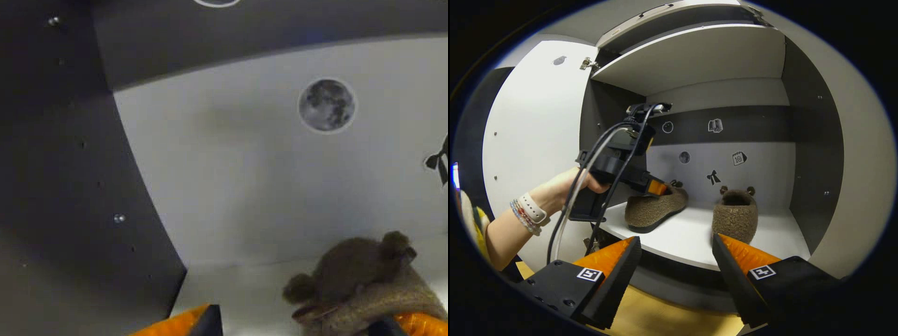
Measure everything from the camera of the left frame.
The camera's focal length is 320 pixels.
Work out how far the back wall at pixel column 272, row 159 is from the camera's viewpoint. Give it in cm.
about 22.2 cm
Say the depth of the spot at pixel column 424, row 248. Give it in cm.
about 22.5 cm
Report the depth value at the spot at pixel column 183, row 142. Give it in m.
about 0.233 m
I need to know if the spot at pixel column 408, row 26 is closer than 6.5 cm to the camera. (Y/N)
N
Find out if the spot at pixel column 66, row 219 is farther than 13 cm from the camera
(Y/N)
Y
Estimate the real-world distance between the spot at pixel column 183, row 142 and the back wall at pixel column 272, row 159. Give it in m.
about 0.069 m
